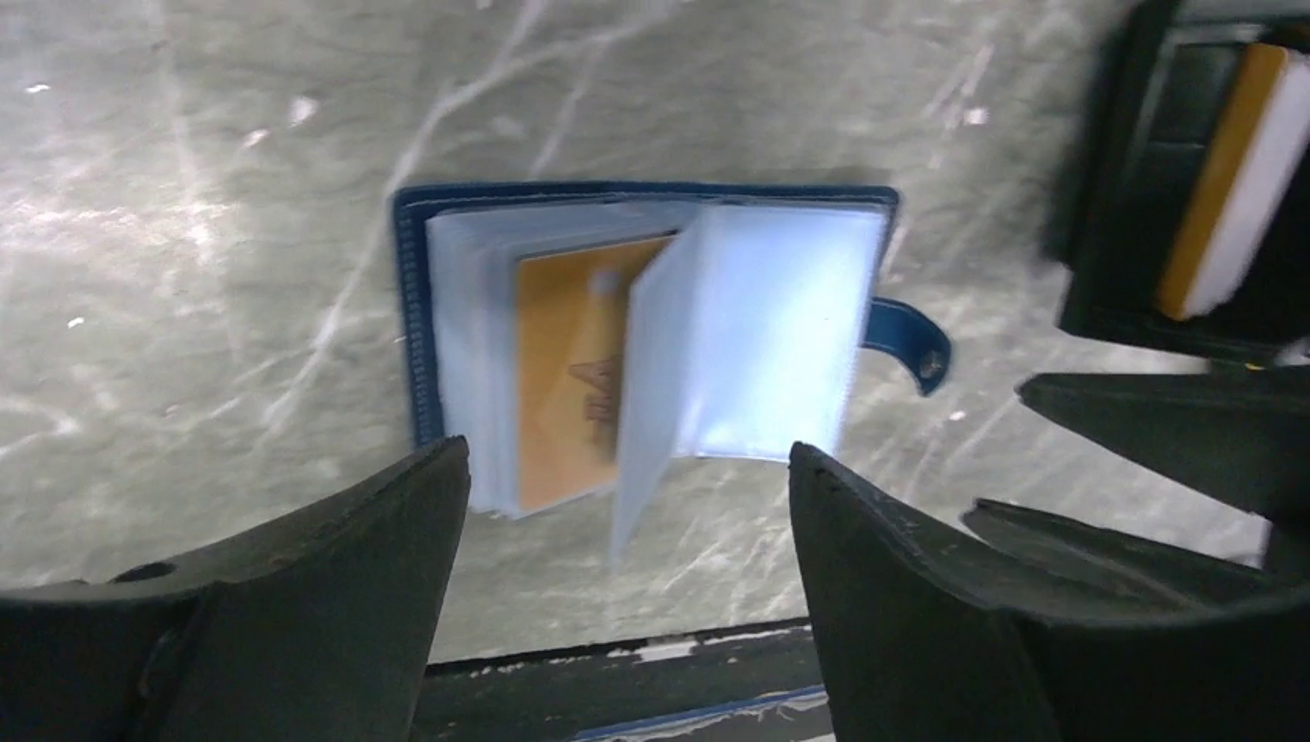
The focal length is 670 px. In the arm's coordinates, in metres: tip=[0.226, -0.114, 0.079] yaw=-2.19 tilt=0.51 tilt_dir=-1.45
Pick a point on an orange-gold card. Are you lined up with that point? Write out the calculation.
Orange-gold card: pixel (570, 300)
Spot straight below the gripper: (565, 350)
Offset right in the picture ≈ 0.002 m
Offset up in the picture ≈ 0.015 m
Picture right, in the arm's axes = (cos(yaw), sin(yaw)) = (cos(-2.19), sin(-2.19)) = (-0.580, -0.814)
Picture up, in the arm's axes = (-sin(yaw), cos(yaw)) = (0.814, -0.580)
Move = offset right · picture right + offset up · picture up = 0.002 · (-0.580, -0.814) + 0.015 · (0.814, -0.580) = (0.011, -0.010) m
Goal = tip + move = (0.226, -0.114) + (0.011, -0.010) = (0.237, -0.124) m
Distance to move = √(0.011² + (-0.010)²) = 0.015 m
Lined up (within 0.02 m)? 0.015 < 0.02, so yes
